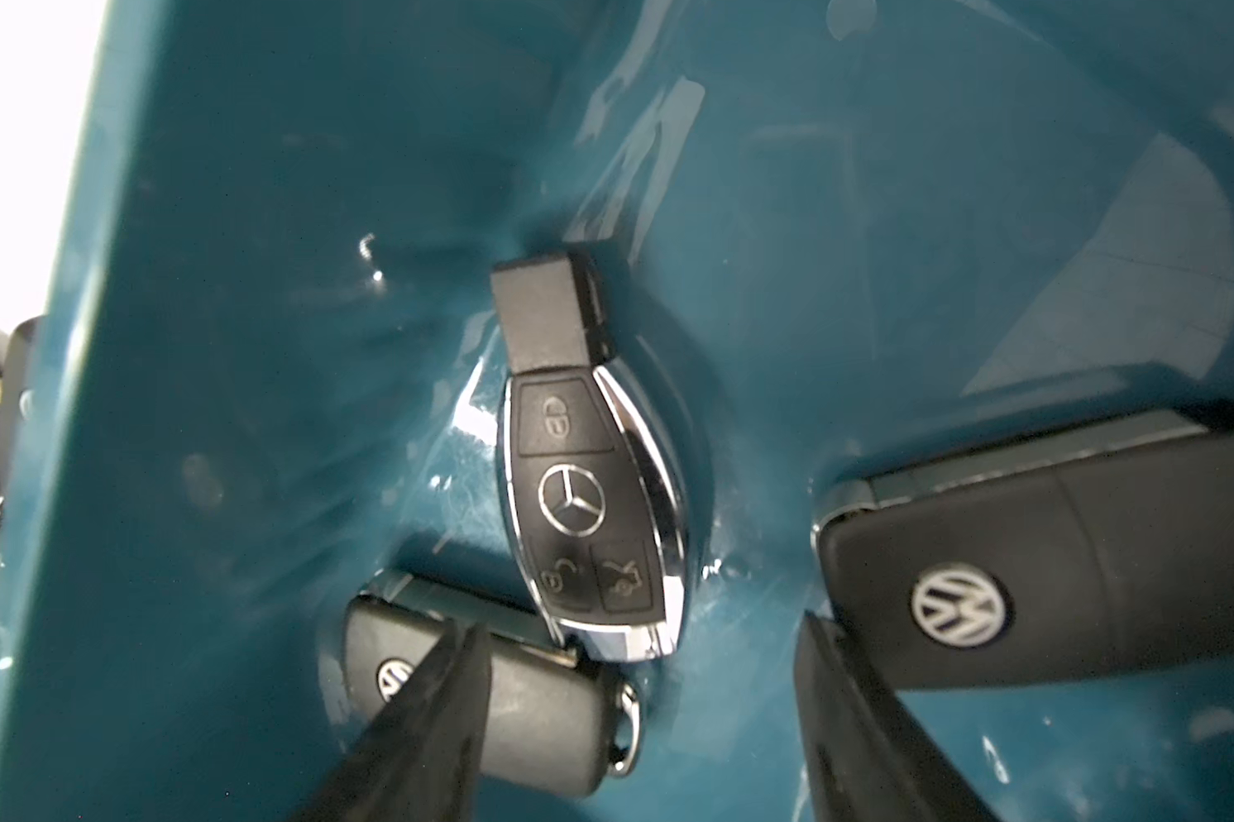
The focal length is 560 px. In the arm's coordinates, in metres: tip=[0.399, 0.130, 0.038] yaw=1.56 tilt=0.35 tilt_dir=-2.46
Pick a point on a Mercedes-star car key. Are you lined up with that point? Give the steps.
Mercedes-star car key: at (586, 513)
Where the gripper would land: (649, 621)
Error right in the image: about -0.012 m
Error up in the image: about 0.019 m
Image right, in the arm's axes = (cos(yaw), sin(yaw)) = (cos(1.56), sin(1.56)) = (0.011, 1.000)
Image up, in the arm's axes = (-sin(yaw), cos(yaw)) = (-1.000, 0.011)
Move = error right * image right + error up * image up = -0.012 * (0.011, 1.000) + 0.019 * (-1.000, 0.011) = (-0.019, -0.012) m
New position = tip + move = (0.399, 0.130) + (-0.019, -0.012) = (0.380, 0.118) m
Length of the move = sqrt((-0.019)^2 + (-0.012)^2) = 0.022 m
Lined up (within 0.02 m)? 0.022 >= 0.02, so no
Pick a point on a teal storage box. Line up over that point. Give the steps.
Teal storage box: at (208, 186)
Where the gripper would land: (649, 621)
Error right in the image: about -0.037 m
Error up in the image: about 0.071 m
Image right, in the arm's axes = (cos(yaw), sin(yaw)) = (cos(1.56), sin(1.56)) = (0.011, 1.000)
Image up, in the arm's axes = (-sin(yaw), cos(yaw)) = (-1.000, 0.011)
Move = error right * image right + error up * image up = -0.037 * (0.011, 1.000) + 0.071 * (-1.000, 0.011) = (-0.071, -0.036) m
New position = tip + move = (0.399, 0.130) + (-0.071, -0.036) = (0.328, 0.094) m
Length of the move = sqrt((-0.071)^2 + (-0.036)^2) = 0.080 m
Lined up before the move (within 0.02 m)? 0.080 >= 0.02, so no
